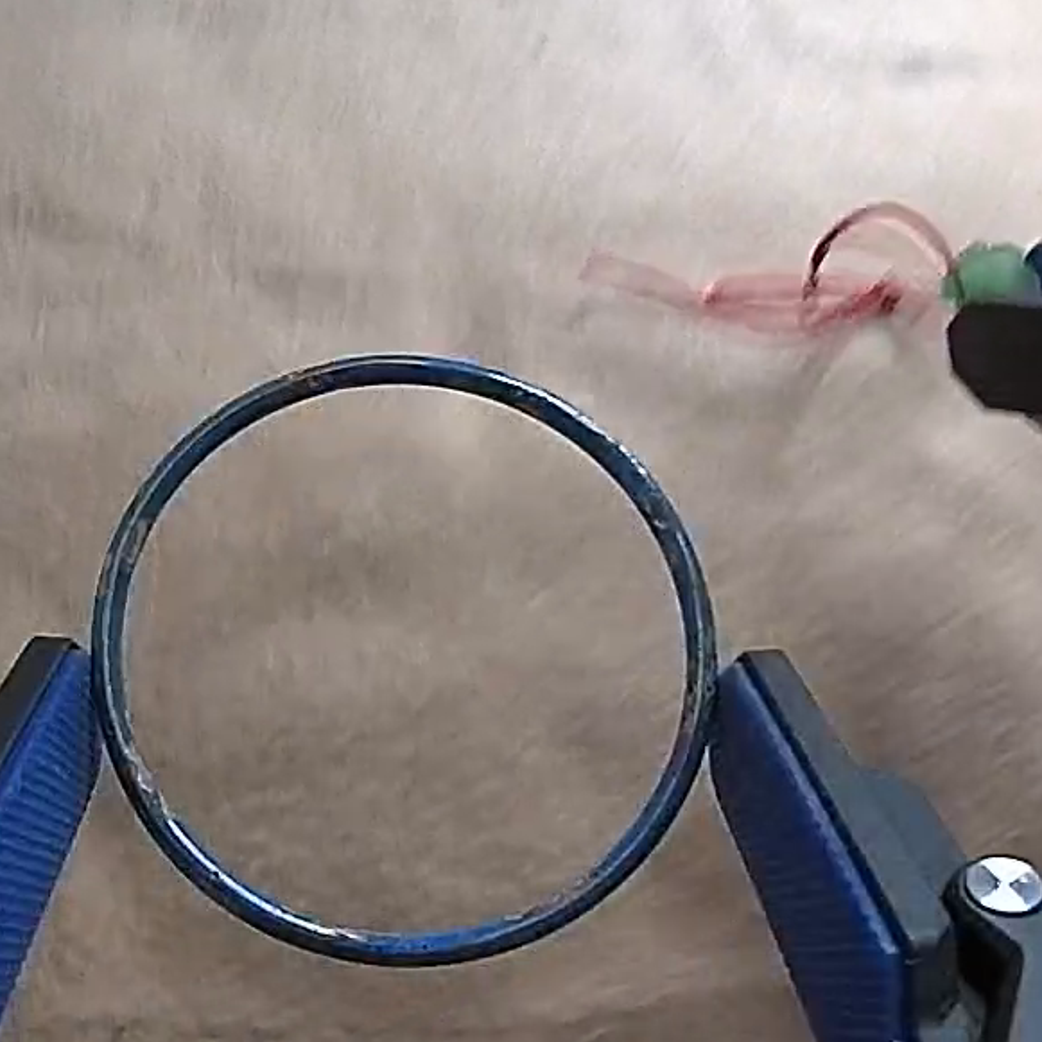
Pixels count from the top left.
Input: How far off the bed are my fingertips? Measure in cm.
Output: The tips are 3.0cm up.
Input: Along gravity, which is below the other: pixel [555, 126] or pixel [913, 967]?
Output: Pixel [555, 126] is lower.
